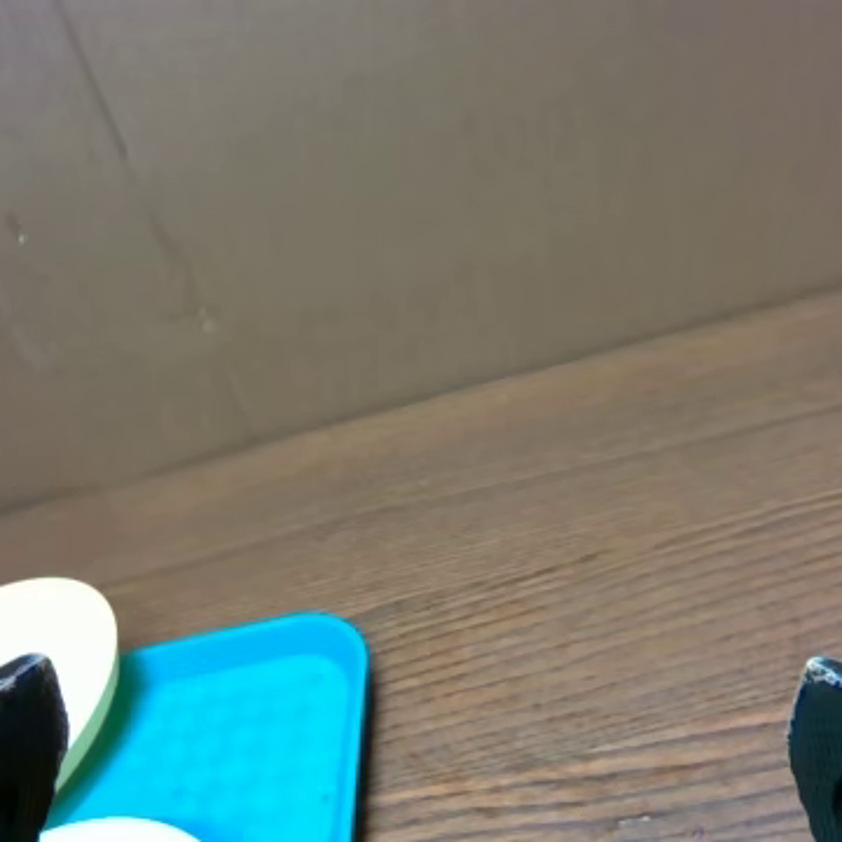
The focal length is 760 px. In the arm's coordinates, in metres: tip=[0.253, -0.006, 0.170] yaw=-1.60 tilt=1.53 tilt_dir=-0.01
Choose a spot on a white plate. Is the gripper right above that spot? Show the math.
White plate: at (43, 616)
Going straight down, the gripper lands: below the picture
Gap right in the picture ≈ -0.273 m
Gap up in the picture ≈ 0.262 m
Picture right, in the arm's axes = (cos(yaw), sin(yaw)) = (cos(-1.60), sin(-1.60)) = (-0.029, -1.000)
Picture up, in the arm's axes = (-sin(yaw), cos(yaw)) = (1.000, -0.029)
Move = gap right × picture right + gap up × picture up = -0.273 × (-0.029, -1.000) + 0.262 × (1.000, -0.029) = (0.270, 0.265) m
New position = tip + move = (0.253, -0.006) + (0.270, 0.265) = (0.523, 0.259) m
Distance to move = √(0.270² + 0.265²) = 0.378 m
Lined up (within 0.02 m)? 0.378 ≥ 0.02, so no
